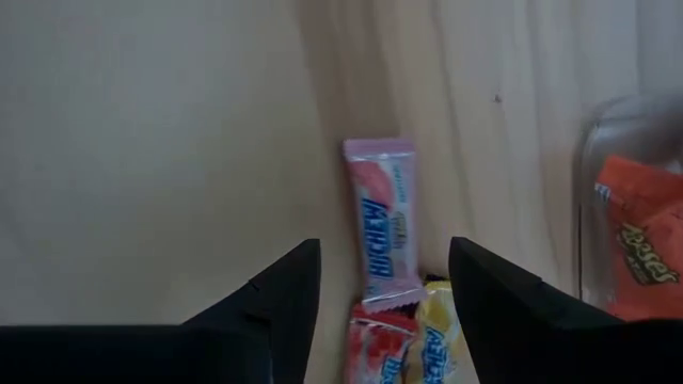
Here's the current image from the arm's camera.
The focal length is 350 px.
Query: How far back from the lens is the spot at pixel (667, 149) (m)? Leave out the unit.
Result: 0.152
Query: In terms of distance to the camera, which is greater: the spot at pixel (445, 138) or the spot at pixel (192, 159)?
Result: spot at pixel (445, 138)
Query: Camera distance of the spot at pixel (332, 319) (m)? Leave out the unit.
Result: 0.130
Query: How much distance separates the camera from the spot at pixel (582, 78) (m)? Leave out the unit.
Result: 0.144
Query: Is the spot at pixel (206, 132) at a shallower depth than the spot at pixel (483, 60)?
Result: Yes.
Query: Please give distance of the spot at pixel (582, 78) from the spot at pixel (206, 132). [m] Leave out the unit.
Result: 0.150
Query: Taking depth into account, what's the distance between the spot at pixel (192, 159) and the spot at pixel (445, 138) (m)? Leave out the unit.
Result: 0.090
